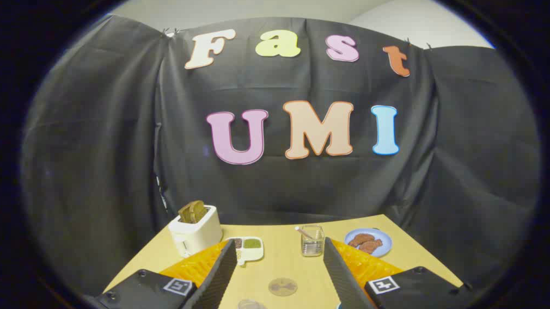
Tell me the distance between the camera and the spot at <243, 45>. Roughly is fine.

The depth is 76 centimeters.

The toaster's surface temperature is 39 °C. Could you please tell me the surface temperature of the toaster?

39 °C

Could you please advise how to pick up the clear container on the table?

Grip its sides gently, keeping it upright.

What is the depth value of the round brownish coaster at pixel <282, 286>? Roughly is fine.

Somewhere near 36 centimeters.

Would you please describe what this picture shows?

A gripper reaches over a light wooden table holding a toaster with bread, a divided dish, a clear container and a plate of brown food, in front of a black curtain with letters spelling "Fast UMI".

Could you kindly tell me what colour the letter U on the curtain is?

The letter U is pinkish purple.

